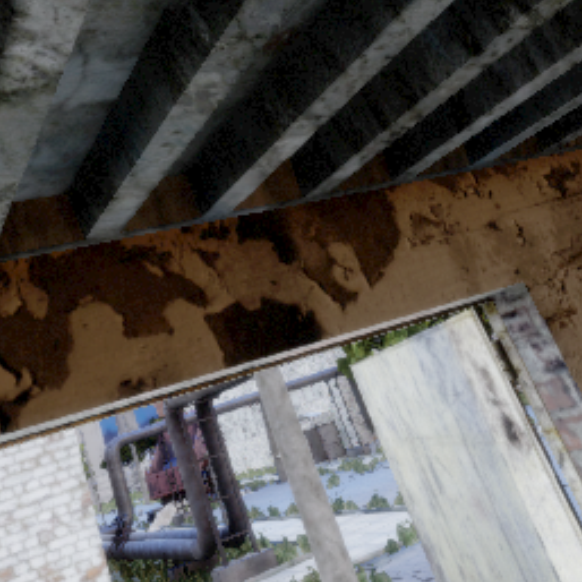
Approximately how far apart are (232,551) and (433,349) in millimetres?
23869

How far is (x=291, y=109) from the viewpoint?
7.69 ft

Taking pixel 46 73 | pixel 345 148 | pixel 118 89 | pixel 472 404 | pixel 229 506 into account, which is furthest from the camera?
pixel 229 506

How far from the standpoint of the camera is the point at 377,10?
6.28ft

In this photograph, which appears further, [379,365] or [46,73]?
[379,365]

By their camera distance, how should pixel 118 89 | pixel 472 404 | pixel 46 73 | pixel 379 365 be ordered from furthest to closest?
1. pixel 379 365
2. pixel 472 404
3. pixel 118 89
4. pixel 46 73

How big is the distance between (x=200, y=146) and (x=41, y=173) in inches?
24.6

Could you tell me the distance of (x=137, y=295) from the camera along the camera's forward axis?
2915mm

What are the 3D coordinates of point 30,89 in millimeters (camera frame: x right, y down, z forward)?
(-592, -454, 1531)

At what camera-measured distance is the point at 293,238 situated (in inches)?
132

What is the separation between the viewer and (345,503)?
2909 cm

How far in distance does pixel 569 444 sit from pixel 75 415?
2.43 meters

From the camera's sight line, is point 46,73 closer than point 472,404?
Yes

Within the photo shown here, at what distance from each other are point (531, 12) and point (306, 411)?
54437 mm

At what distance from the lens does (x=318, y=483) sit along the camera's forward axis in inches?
418

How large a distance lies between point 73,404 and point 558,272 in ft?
8.47

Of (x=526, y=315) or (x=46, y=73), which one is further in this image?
(x=526, y=315)

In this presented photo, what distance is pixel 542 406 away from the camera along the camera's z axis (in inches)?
160

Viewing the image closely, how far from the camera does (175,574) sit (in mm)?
24905

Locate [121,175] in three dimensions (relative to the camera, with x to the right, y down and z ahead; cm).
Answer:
(-56, -38, 231)

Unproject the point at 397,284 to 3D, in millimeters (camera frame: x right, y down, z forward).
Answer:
(461, -65, 3556)

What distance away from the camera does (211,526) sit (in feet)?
72.5

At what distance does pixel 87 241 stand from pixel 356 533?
906 inches
